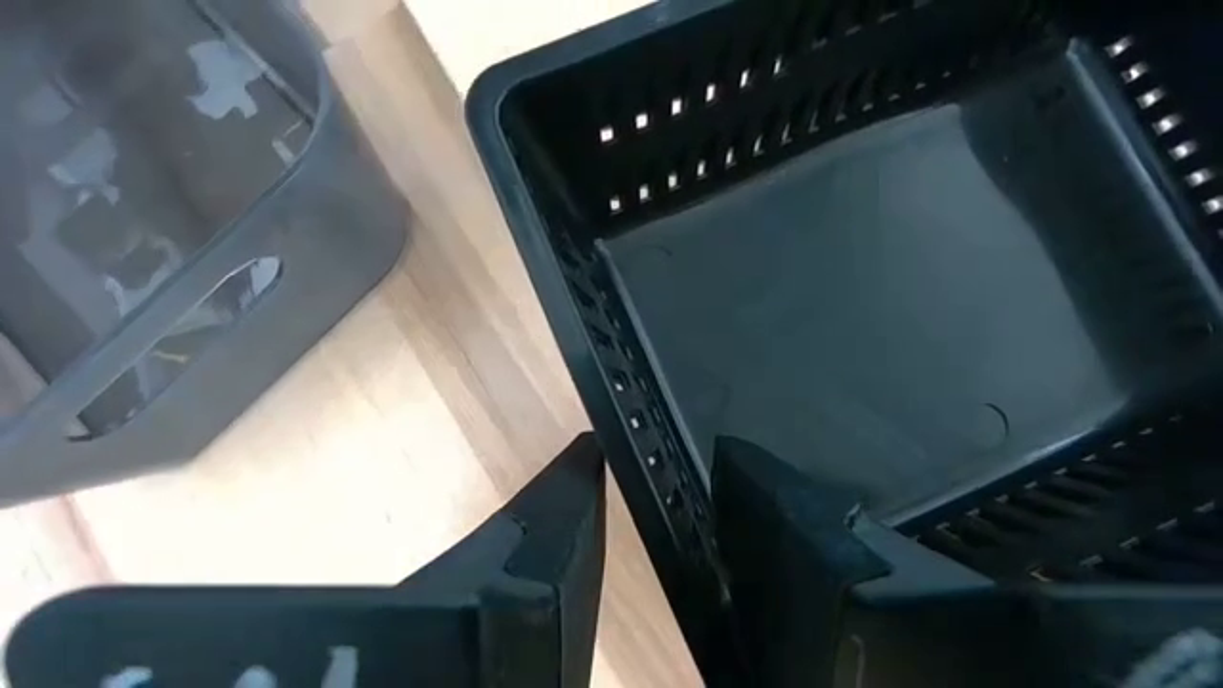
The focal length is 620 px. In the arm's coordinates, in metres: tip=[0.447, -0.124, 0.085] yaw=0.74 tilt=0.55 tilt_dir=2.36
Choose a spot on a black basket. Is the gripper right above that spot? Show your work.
Black basket: pixel (864, 201)
Where the gripper would land: (669, 452)
Gap right in the picture: about 0.059 m
Gap up in the picture: about 0.071 m
Picture right, in the arm's axes = (cos(yaw), sin(yaw)) = (cos(0.74), sin(0.74)) = (0.738, 0.674)
Picture up, in the arm's axes = (-sin(yaw), cos(yaw)) = (-0.674, 0.738)
Move = gap right * picture right + gap up * picture up = 0.059 * (0.738, 0.674) + 0.071 * (-0.674, 0.738) = (-0.004, 0.092) m
Goal = tip + move = (0.447, -0.124) + (-0.004, 0.092) = (0.443, -0.032) m
Distance to move = sqrt((-0.004)^2 + 0.092^2) = 0.092 m
Lined up (within 0.02 m)? 0.092 >= 0.02, so no
